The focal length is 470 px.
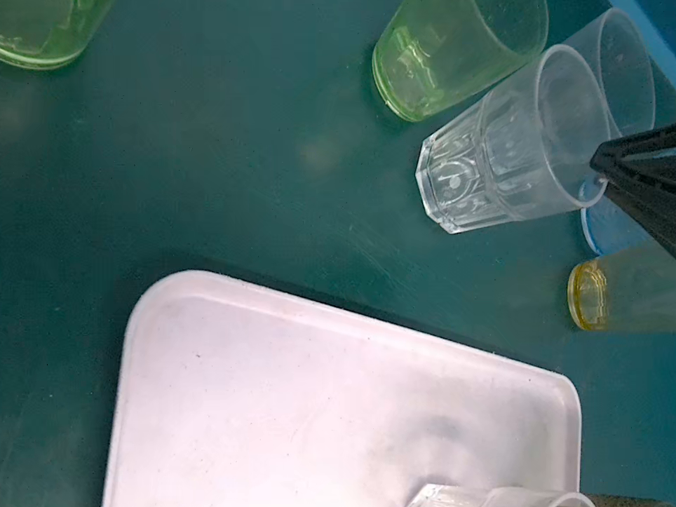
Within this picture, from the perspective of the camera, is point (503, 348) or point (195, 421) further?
point (503, 348)

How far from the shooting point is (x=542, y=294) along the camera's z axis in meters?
0.413

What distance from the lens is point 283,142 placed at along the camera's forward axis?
271 millimetres

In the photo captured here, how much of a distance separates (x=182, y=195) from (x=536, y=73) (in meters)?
0.191

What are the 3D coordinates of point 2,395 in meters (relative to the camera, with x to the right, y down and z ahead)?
(-0.129, 0.051, 0.167)

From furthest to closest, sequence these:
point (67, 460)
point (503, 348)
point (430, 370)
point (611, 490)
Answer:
point (611, 490) → point (503, 348) → point (430, 370) → point (67, 460)

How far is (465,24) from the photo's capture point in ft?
0.860

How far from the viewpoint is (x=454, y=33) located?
10.57 inches

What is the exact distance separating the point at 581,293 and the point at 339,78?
280 mm

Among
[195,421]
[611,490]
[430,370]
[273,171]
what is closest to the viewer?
[195,421]

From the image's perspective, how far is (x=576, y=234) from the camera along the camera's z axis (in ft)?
1.509

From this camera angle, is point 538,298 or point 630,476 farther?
point 630,476

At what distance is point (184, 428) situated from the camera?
0.204 metres

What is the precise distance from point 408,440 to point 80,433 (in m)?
0.191

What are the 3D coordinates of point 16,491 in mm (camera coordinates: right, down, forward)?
(-124, 85, 162)

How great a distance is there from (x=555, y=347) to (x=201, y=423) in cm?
32.5

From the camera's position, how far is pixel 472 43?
0.873 feet

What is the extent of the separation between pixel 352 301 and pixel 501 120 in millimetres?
123

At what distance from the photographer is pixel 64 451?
175 mm

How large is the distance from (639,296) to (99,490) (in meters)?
0.416

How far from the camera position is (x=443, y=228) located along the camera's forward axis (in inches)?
13.60

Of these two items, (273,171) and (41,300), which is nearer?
(41,300)

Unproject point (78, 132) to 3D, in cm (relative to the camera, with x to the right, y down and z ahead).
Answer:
(-11.0, -4.6, 20.5)
